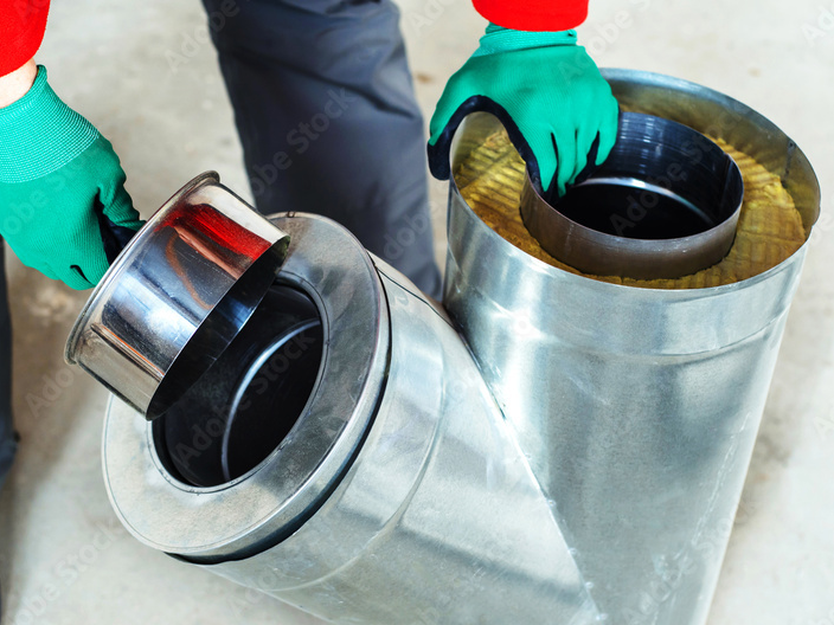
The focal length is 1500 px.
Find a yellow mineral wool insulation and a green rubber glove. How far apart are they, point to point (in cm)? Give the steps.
Yellow mineral wool insulation: pixel (741, 262), depth ≈ 91.8 cm
Green rubber glove: pixel (55, 185), depth ≈ 96.9 cm
Offset across the image ≈ 43.5 cm
Depth offset = 96.9 − 91.8 = 5.1 cm
Total distance = √(offset across the image² + depth offset²) = √(43.5² + 5.1²) = 43.8 cm
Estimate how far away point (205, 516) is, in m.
0.90
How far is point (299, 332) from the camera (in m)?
1.00
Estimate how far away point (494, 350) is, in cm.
94.7
